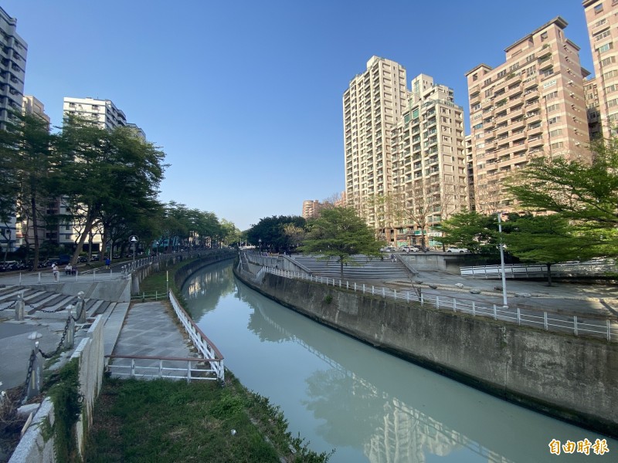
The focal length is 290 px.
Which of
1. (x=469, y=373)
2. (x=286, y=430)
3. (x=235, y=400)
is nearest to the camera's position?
(x=235, y=400)

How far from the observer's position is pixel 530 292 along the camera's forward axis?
18391 millimetres

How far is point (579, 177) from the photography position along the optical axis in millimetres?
8539

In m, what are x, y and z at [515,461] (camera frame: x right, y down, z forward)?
(5.63, 6.26, 7.88)

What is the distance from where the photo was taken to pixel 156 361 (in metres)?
10.0

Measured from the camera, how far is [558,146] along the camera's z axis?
138 ft

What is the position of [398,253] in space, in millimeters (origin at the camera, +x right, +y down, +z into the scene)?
(12550, 3070, 40344)

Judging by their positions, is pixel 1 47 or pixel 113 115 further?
pixel 113 115

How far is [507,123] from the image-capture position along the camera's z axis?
49.2m

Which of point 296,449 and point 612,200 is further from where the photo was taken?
point 612,200

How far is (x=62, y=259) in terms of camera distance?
3969 centimetres

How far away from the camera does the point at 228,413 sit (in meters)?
6.97

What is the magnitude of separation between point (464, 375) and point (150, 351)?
12180 millimetres

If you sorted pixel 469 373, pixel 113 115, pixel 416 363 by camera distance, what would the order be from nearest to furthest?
1. pixel 469 373
2. pixel 416 363
3. pixel 113 115

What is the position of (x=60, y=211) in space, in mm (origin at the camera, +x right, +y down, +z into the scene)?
(-52257, -4145, 60875)

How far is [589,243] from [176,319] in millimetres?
17167

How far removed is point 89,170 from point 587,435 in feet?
111

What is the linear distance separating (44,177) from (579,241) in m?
34.1

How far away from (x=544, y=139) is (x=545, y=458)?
167 ft

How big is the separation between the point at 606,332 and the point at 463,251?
107 ft

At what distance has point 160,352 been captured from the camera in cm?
1064

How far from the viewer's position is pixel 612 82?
3934 centimetres

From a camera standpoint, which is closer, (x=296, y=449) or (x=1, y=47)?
(x=296, y=449)
